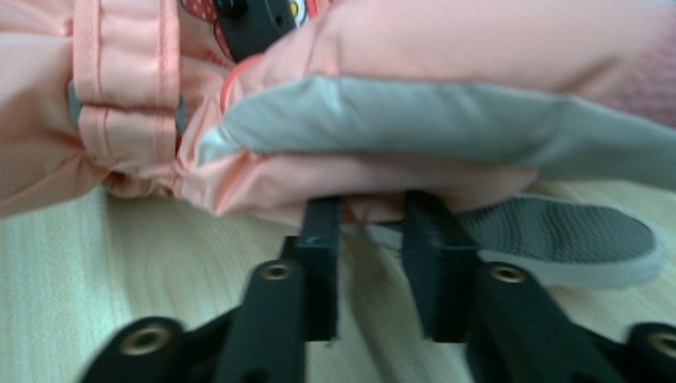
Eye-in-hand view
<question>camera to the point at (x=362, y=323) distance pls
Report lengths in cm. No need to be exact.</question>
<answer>11 centimeters</answer>
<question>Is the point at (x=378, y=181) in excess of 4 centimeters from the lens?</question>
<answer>yes</answer>
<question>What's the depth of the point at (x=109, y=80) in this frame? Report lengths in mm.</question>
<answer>95 millimeters</answer>
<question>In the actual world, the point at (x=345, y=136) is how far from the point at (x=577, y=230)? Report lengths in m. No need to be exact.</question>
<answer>0.07 meters</answer>
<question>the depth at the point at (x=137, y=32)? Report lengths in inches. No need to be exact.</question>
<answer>4 inches</answer>
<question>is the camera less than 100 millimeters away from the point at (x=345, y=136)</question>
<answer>yes</answer>
